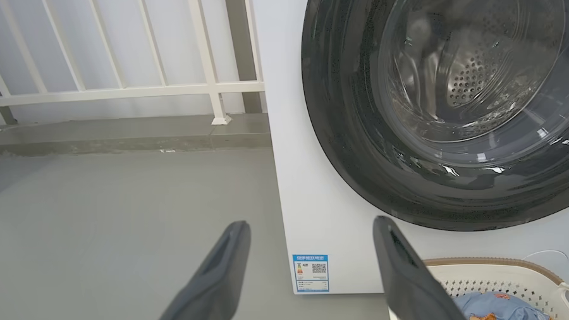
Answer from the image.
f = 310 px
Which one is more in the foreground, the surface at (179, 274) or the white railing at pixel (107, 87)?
The surface at (179, 274) is closest.
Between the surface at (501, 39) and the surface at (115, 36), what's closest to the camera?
The surface at (501, 39), by the look of it.
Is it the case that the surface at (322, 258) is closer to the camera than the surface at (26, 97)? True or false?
True.
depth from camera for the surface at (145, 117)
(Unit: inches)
Estimated at 56 inches.
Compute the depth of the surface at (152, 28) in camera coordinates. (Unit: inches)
Estimated at 47 inches.
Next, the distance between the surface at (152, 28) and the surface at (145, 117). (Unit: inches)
Around 16 inches, point to point.
